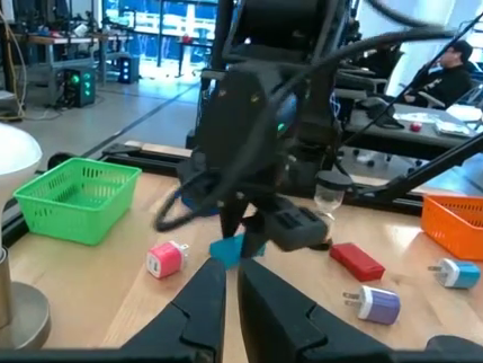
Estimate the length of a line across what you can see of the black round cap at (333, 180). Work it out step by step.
Physical span ~ 4.1 cm
Edges: (318, 175), (350, 186)
Span in pixels = sqrt((350 - 318)**2 + (186 - 175)**2) = 34 px
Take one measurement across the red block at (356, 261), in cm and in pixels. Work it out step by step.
Physical span ~ 6.7 cm
Edges: (334, 244), (378, 279)
Span in pixels = sqrt((378 - 334)**2 + (279 - 244)**2) = 56 px
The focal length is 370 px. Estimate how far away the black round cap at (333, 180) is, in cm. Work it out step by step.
Distance from the camera = focal length * physical span / span in pixels = 370 * 4.1 / 34 = 44.6 cm
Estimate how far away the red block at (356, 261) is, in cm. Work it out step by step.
Distance from the camera = focal length * physical span / span in pixels = 370 * 6.7 / 56 = 44.3 cm
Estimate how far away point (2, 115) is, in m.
3.56
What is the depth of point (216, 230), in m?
0.51
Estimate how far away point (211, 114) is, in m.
0.26
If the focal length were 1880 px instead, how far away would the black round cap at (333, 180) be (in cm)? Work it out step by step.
Distance from the camera = focal length * physical span / span in pixels = 1880 * 4.1 / 34 = 226.7 cm
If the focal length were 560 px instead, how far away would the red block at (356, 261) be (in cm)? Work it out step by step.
Distance from the camera = focal length * physical span / span in pixels = 560 * 6.7 / 56 = 67.0 cm
